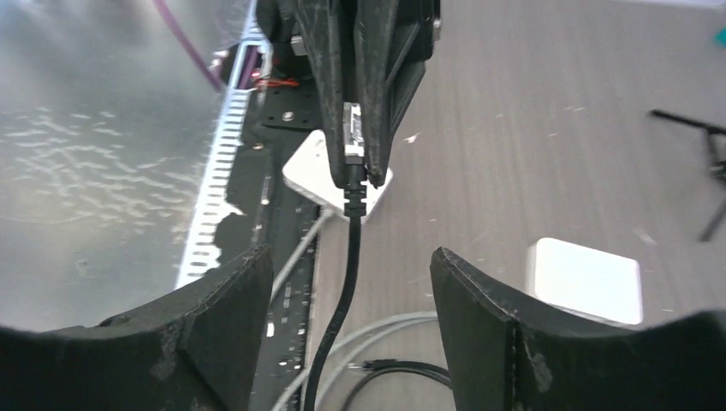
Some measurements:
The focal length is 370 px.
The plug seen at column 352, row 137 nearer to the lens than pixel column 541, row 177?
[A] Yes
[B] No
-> A
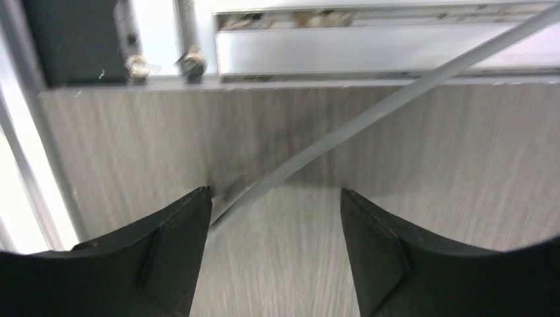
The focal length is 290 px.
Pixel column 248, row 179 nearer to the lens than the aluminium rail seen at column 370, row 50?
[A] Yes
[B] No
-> B
